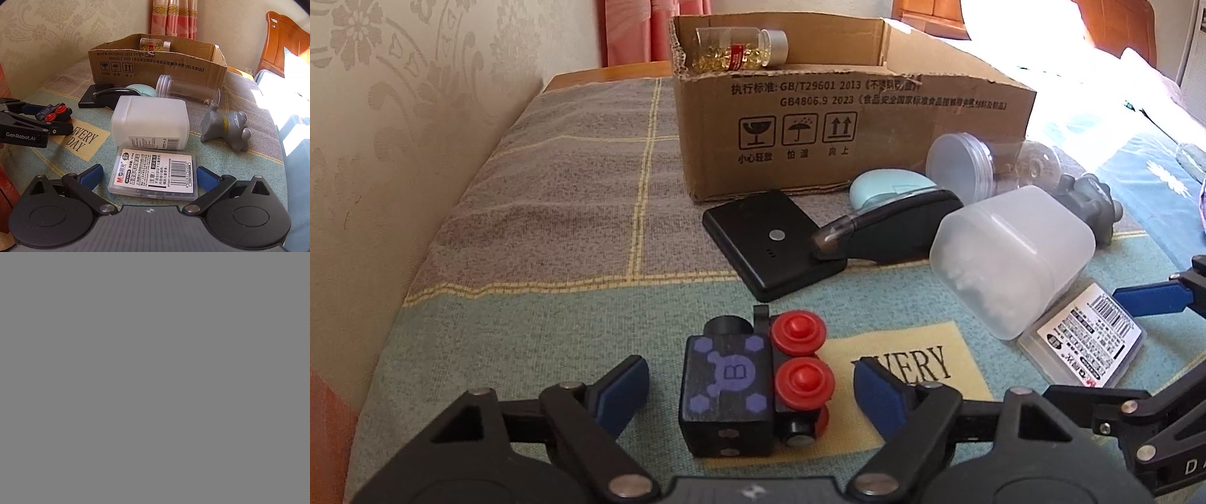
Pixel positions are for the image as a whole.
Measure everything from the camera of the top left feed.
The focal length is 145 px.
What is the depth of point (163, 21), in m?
0.685
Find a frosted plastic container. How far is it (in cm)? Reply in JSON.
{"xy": [151, 120], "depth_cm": 14.8}
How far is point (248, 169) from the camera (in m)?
0.151
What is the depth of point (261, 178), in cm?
7.1
